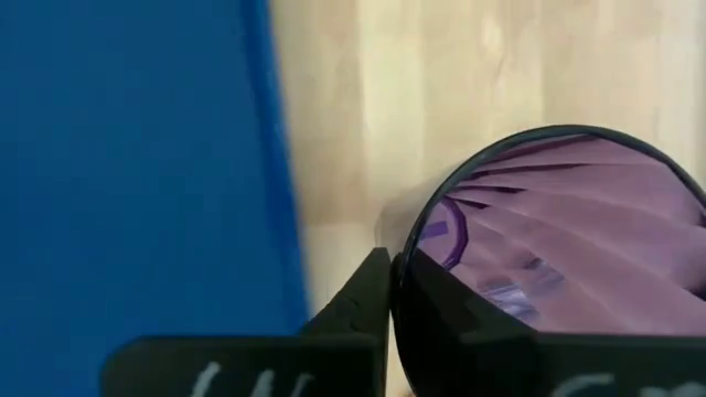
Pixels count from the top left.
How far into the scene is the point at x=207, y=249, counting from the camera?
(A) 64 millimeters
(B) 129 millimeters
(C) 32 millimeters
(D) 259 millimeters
D

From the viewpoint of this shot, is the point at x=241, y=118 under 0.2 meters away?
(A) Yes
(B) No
B

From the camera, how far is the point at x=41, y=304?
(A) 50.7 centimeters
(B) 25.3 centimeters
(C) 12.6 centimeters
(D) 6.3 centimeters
B

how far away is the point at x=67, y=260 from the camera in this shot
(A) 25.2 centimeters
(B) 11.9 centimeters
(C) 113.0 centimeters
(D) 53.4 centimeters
A

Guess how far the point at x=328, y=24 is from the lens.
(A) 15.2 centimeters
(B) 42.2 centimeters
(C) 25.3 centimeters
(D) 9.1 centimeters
C

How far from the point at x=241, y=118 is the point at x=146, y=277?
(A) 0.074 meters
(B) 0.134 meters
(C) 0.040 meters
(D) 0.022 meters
B

